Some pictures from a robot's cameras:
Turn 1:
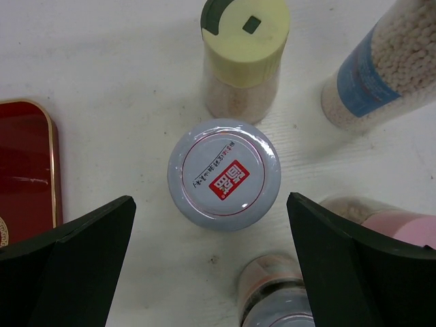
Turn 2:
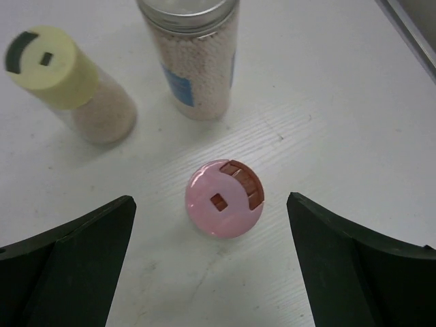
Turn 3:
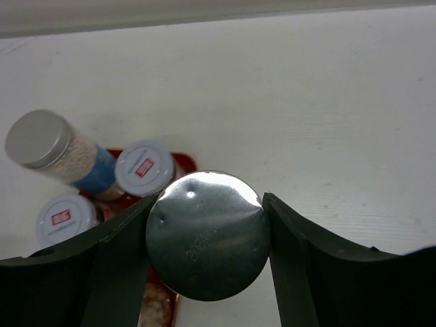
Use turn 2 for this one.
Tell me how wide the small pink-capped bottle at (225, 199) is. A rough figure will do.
About 5 cm.
